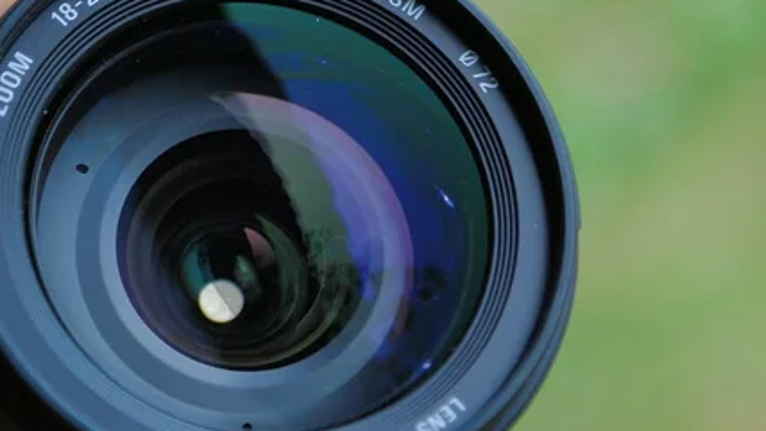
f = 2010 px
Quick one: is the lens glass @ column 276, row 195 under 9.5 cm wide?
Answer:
yes
